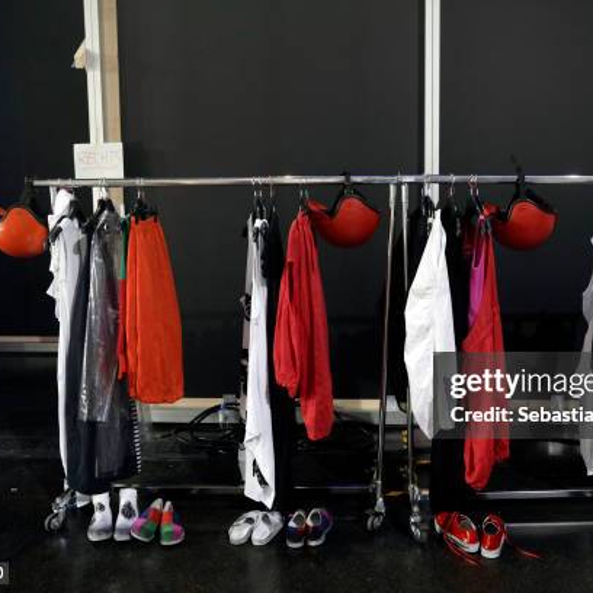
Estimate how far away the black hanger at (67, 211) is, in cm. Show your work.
Opposite edges: (54, 190), (54, 242)
True size across the view ≈ 19.3 cm
Apparent size = 242 − 190 = 52 px
Focal length ≈ 530 px
Depth = focal length × true size / apparent size = 530 × 19.3 / 52 = 196.7 cm
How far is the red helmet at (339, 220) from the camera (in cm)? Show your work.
Opposite edges: (314, 229), (376, 209)
True size across the view ≈ 23.2 cm
Apparent size = √((376 − 314)² + (229 − 209)²) = 65 px
Depth = focal length × true size / apparent size = 530 × 23.2 / 65 = 189.2 cm
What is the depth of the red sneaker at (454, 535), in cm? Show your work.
Opposite edges: (434, 516), (480, 544)
True size across the view ≈ 20.3 cm
Apparent size = √((480 − 434)² + (544 − 516)²) = 54 px
Depth = focal length × true size / apparent size = 530 × 20.3 / 54 = 199.2 cm
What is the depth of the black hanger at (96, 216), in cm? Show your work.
Opposite edges: (83, 226), (112, 202)
True size across the view ≈ 14.1 cm
Apparent size = √((112 − 83)² + (226 − 202)²) = 38 px
Depth = focal length × true size / apparent size = 530 × 14.1 / 38 = 196.7 cm
